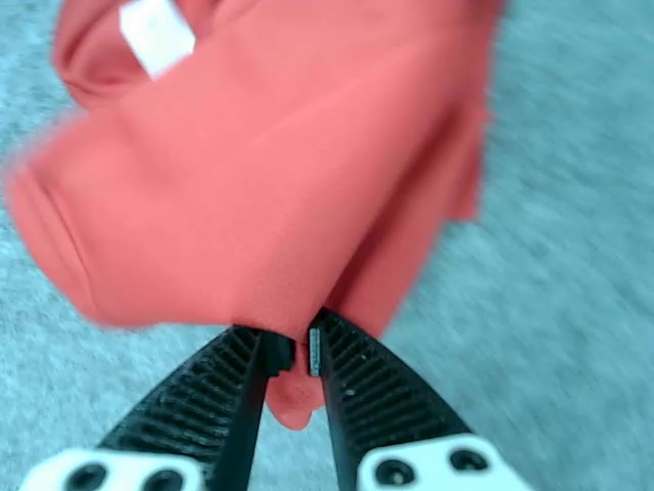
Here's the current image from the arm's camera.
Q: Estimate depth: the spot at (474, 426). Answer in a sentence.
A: The spot at (474, 426) has a depth from the camera of 9.0 in.
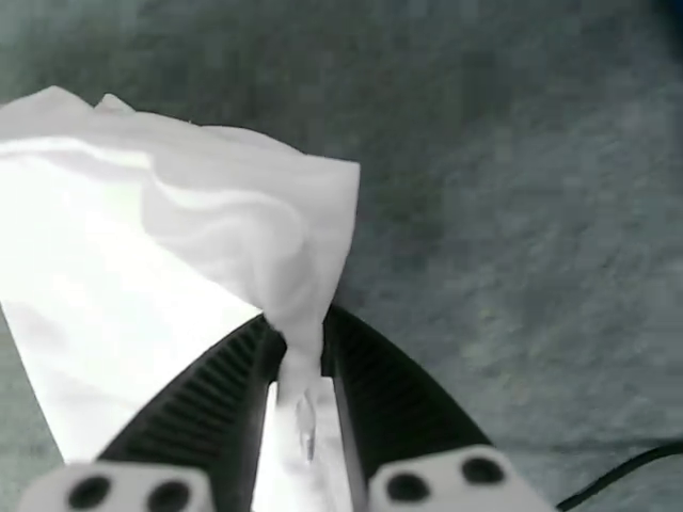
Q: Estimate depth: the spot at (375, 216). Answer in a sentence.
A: The spot at (375, 216) has a depth from the camera of 6.6 in.
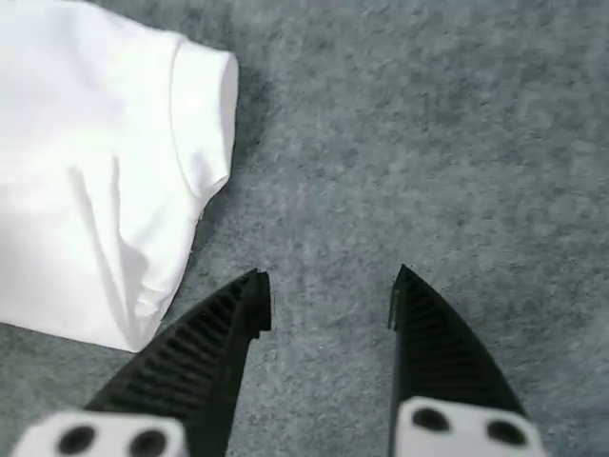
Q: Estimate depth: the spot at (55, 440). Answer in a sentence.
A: The spot at (55, 440) has a depth from the camera of 2.8 in.
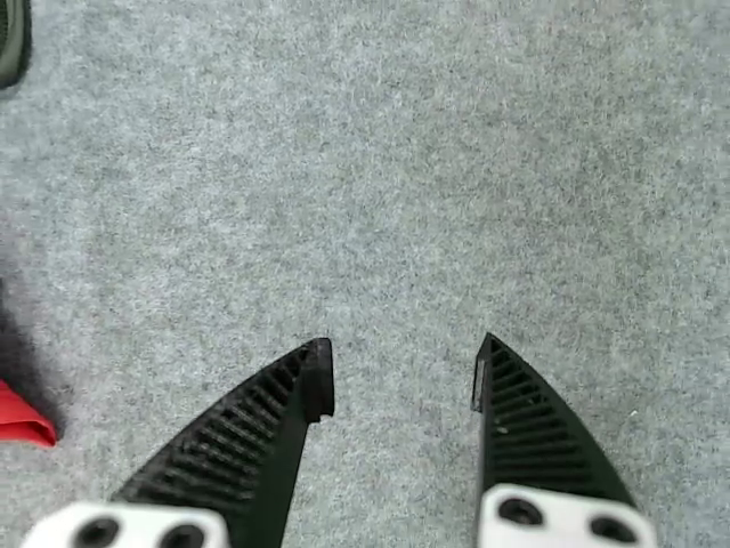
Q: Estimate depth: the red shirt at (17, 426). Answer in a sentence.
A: The red shirt at (17, 426) has a depth from the camera of 9.3 in.
